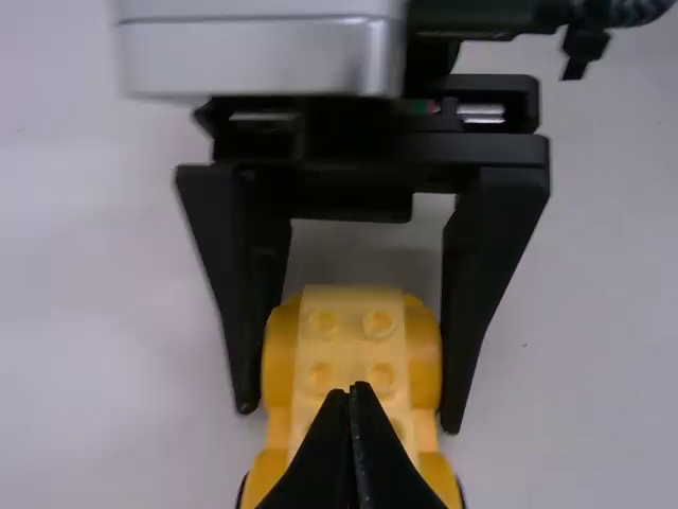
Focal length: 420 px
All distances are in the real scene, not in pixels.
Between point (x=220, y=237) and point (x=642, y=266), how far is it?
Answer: They're about 18.1 centimetres apart.
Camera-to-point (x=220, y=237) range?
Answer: 11.6 centimetres.
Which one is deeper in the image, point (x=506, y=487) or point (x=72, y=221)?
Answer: I think point (x=72, y=221).
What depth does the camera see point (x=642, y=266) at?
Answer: 18.3 centimetres, roughly.
